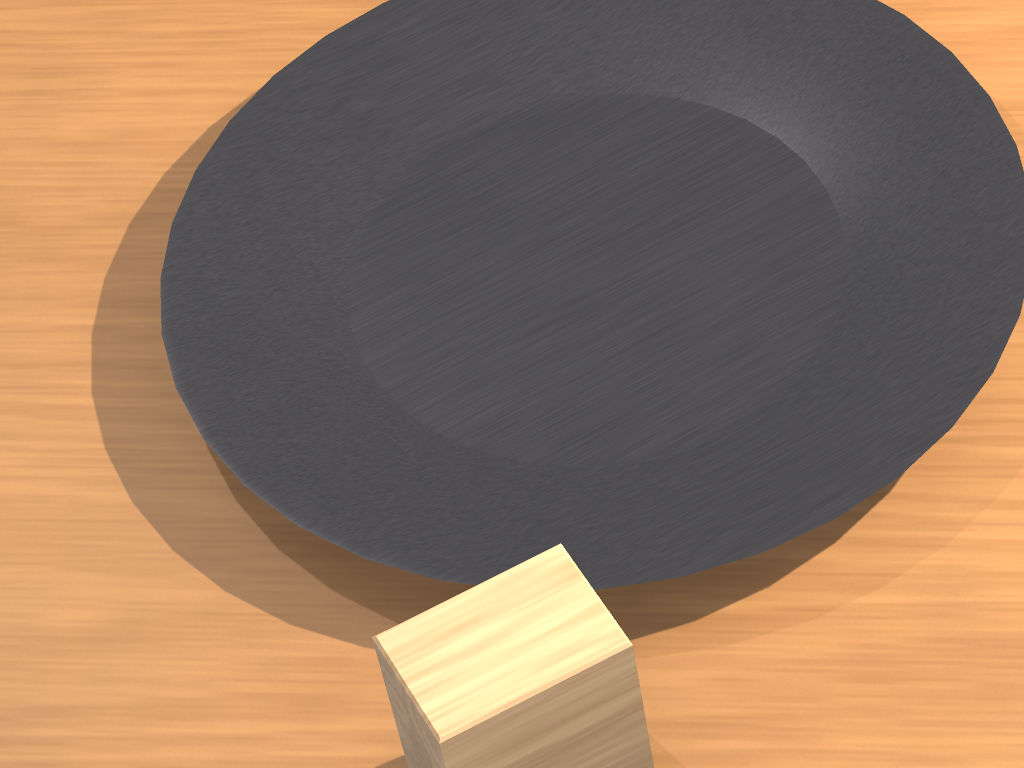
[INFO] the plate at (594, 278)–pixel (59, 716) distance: 210 millimeters
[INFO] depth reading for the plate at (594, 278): 972 millimeters
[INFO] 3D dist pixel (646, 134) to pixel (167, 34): 175 millimeters
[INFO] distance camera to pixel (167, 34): 1075 millimeters
